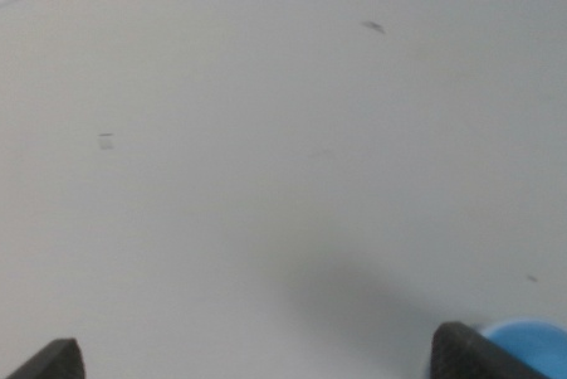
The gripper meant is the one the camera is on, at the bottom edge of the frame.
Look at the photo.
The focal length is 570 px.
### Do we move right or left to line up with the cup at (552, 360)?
Right

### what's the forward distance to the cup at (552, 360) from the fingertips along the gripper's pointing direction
20.2 cm

